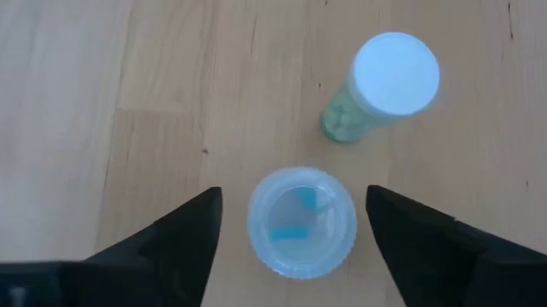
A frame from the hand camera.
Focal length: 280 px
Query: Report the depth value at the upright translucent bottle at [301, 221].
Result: The photo places the upright translucent bottle at [301, 221] at a depth of 78 millimeters.
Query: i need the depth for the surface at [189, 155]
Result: The scene depth at the surface at [189, 155] is 140 millimeters.
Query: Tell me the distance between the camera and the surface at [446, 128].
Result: The surface at [446, 128] sits 143 millimeters from the camera.
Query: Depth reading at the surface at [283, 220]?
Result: The range from the camera to the surface at [283, 220] is 78 millimeters.
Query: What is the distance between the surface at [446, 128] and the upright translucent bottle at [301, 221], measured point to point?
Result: A straight line from the surface at [446, 128] to the upright translucent bottle at [301, 221] would be 109 millimeters long.
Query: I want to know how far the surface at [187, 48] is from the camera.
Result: The surface at [187, 48] sits 147 millimeters from the camera.
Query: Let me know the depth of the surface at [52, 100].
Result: From the look of it, the surface at [52, 100] is 144 millimeters from the camera.
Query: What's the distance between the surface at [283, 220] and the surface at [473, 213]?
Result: The segment joining the surface at [283, 220] and the surface at [473, 213] has a length of 114 millimeters.
